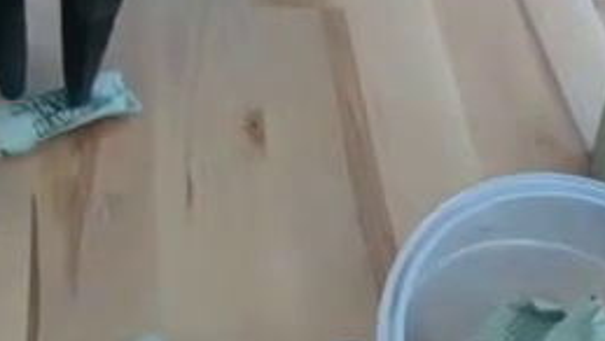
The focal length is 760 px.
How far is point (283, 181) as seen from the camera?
0.987 feet

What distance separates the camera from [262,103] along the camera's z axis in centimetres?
32.2

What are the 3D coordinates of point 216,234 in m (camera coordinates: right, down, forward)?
(-0.031, 0.024, 0.283)

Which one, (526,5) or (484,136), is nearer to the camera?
(484,136)

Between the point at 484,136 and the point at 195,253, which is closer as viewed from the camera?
the point at 195,253

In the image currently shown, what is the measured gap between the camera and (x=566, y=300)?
9.03 inches

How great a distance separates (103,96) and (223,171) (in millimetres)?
56

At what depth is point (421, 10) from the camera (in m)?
0.37

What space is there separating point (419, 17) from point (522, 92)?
6.0cm

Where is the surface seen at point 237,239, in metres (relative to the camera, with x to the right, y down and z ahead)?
(-0.024, 0.026, 0.283)

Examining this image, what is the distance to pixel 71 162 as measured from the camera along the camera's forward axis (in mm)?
294

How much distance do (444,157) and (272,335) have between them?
109mm

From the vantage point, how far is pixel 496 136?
0.33 metres

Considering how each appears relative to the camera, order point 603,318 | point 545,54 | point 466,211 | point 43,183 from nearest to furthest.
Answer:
point 466,211, point 603,318, point 43,183, point 545,54

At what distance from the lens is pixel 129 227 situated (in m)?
0.28

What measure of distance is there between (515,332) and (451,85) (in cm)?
13.9

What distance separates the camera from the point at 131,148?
0.30m

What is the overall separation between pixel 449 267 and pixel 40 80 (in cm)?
18.9

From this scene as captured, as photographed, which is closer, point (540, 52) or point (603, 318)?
point (603, 318)

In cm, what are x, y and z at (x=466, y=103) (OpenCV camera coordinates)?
(7.2, -2.9, 33.7)

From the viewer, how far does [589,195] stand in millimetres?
208

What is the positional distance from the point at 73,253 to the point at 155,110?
0.230 feet

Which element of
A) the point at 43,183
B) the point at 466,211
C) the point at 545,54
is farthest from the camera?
the point at 545,54
